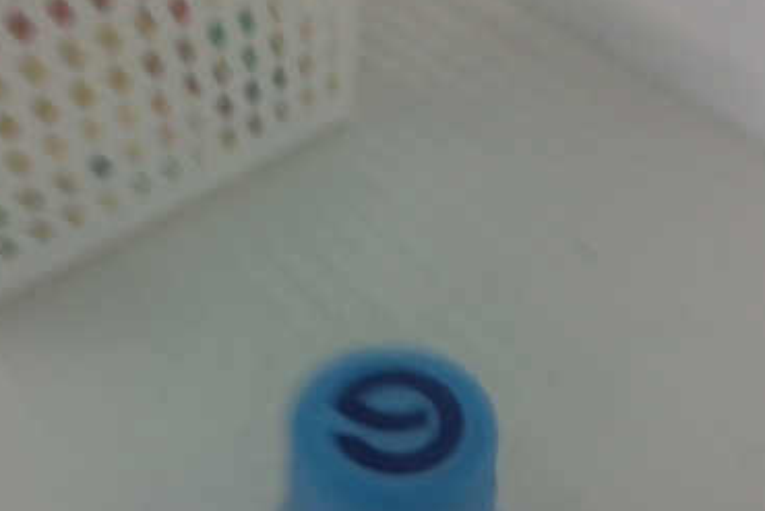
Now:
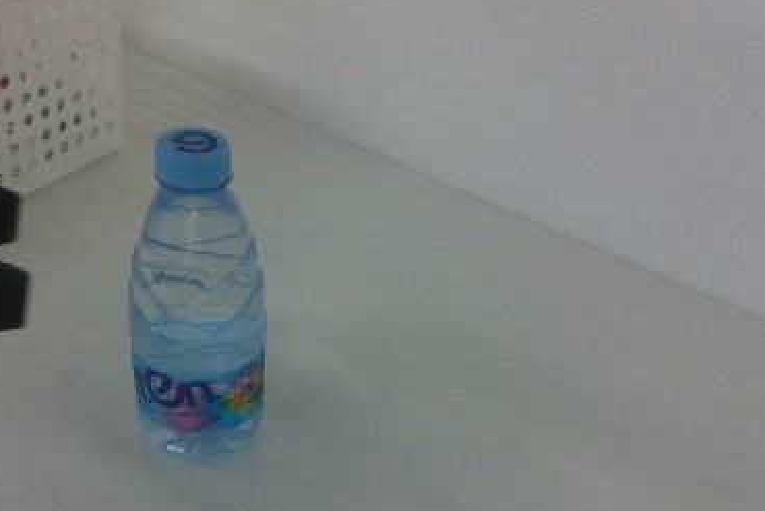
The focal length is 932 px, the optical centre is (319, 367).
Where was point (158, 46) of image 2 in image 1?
out of view
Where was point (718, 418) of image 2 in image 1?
out of view
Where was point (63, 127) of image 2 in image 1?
[252, 91]
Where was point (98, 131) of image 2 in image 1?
[313, 95]
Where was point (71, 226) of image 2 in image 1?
[241, 265]
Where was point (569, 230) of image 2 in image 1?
out of view
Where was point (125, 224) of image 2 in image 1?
[327, 269]
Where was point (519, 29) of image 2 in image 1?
out of view
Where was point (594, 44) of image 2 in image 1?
out of view
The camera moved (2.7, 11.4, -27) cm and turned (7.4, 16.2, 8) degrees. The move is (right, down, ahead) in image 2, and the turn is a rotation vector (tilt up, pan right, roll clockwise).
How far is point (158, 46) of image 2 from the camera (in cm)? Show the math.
In image 1: out of view, so can't triangulate
Depth by eye ≈ 84.5 cm
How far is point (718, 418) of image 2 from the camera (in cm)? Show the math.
In image 1: out of view, so can't triangulate
Depth by eye ≈ 52.1 cm
